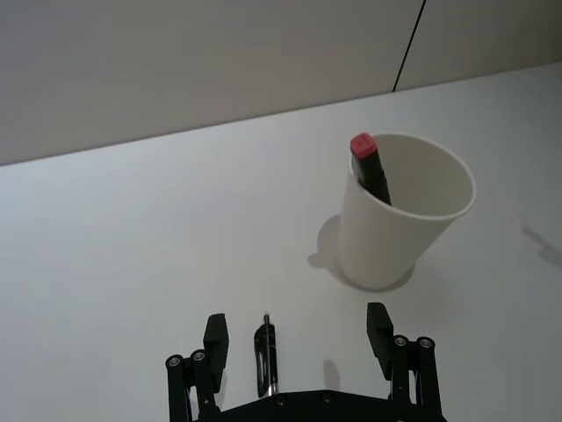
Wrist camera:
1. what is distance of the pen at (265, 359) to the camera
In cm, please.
24.1
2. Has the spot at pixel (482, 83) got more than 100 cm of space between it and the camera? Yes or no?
No
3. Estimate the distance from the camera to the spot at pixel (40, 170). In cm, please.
34.5
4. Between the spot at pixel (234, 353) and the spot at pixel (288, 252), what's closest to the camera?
spot at pixel (234, 353)
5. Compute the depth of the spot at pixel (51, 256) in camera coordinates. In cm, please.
28.7
